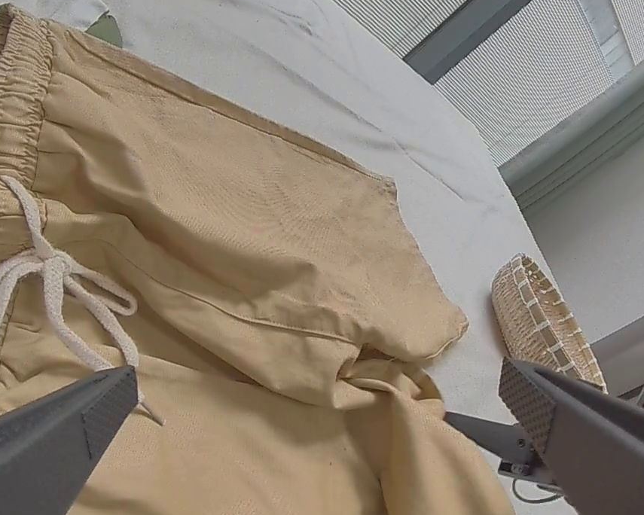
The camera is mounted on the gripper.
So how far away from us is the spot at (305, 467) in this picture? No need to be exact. 10in
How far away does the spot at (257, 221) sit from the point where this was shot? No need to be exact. 12in
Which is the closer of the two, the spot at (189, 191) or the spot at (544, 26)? The spot at (189, 191)
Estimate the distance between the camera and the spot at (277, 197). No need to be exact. 14in
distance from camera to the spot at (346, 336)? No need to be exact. 10in
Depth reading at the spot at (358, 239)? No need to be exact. 16in
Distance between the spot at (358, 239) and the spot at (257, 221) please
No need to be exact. 5in
